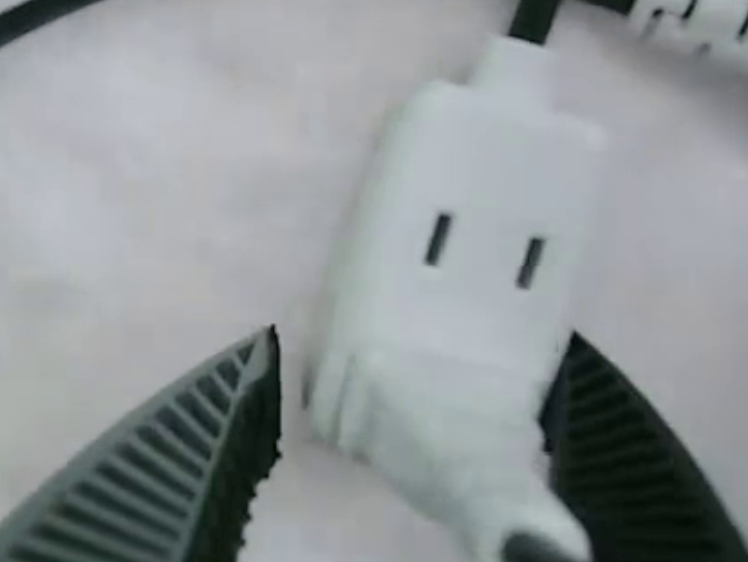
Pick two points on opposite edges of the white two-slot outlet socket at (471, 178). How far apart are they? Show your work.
True size ~ 4.7 cm
Edges: (439, 355), (497, 41)
Apparent size = sqrt((497 - 439)**2 + (355 - 41)**2) = 319 px
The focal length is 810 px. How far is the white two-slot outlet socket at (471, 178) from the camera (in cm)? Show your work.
Distance from the camera = focal length * true size / apparent size = 810 * 4.7 / 319 = 11.9 cm
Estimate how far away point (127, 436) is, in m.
0.098
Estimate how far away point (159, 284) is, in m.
0.131
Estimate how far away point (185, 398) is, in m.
0.106
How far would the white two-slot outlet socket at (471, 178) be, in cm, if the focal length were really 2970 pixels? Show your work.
Distance from the camera = focal length * true size / apparent size = 2970 * 4.7 / 319 = 43.8 cm
